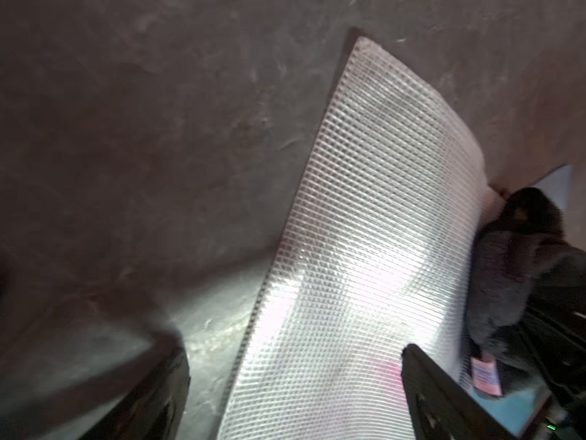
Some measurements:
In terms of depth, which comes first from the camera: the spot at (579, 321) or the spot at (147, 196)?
The spot at (147, 196).

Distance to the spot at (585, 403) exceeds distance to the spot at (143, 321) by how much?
65 millimeters.

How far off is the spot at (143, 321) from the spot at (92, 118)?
64 millimeters.

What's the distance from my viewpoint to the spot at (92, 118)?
72 millimeters.

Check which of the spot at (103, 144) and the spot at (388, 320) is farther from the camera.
The spot at (388, 320).

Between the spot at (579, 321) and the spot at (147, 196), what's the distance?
255 millimeters.

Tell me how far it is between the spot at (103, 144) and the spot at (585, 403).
287 millimeters.

